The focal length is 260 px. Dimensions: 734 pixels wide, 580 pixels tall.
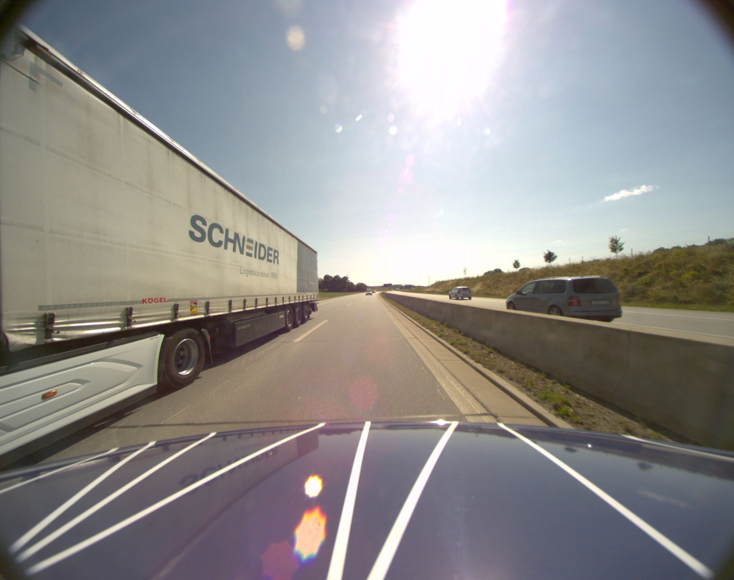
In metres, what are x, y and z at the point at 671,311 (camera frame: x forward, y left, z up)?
(5.31, -6.26, -0.38)

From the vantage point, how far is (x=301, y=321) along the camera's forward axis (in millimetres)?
11742

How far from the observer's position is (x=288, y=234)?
33.0 ft

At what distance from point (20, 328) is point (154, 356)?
1510mm

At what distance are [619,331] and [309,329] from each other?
1019 cm

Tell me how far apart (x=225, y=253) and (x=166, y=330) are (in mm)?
2204

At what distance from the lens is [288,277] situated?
10000mm

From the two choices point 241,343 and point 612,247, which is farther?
point 612,247

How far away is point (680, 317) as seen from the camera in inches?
204

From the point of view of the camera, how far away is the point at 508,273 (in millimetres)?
42968

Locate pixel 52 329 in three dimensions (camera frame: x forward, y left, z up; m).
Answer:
(2.53, 3.11, -0.36)

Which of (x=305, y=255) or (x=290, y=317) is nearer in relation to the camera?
(x=290, y=317)

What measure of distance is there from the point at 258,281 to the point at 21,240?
4932mm

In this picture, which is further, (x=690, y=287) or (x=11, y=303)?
(x=690, y=287)

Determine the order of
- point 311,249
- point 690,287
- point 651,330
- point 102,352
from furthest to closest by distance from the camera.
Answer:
point 311,249, point 651,330, point 690,287, point 102,352

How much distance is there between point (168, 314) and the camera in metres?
3.95

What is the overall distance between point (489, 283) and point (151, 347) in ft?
157

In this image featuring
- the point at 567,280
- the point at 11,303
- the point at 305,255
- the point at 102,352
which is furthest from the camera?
the point at 567,280

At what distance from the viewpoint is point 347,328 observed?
36.4 feet

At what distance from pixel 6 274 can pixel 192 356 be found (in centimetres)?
270

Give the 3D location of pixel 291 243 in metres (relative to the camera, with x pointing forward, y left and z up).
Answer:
(10.43, 3.12, 1.99)

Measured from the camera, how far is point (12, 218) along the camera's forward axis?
232cm

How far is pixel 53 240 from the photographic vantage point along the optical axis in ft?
8.38
